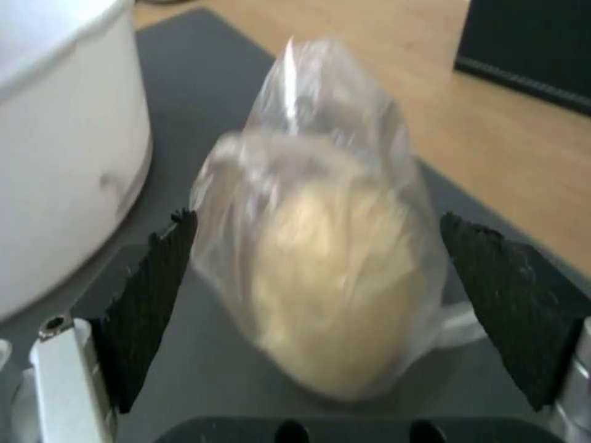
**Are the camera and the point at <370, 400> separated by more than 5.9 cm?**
Yep

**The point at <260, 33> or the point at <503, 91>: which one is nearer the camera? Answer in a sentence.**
That's the point at <503, 91>.

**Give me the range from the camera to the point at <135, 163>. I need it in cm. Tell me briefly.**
Maybe 19.3 cm.

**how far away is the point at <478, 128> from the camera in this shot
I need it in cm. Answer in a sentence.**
It's roughly 21.8 cm from the lens.

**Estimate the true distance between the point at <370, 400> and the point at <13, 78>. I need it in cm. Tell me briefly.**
Looks like 18.1 cm.

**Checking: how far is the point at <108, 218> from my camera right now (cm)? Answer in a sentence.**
The depth is 18.0 cm.

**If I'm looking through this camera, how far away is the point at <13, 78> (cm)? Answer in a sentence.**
The point at <13, 78> sits about 12.1 cm away.

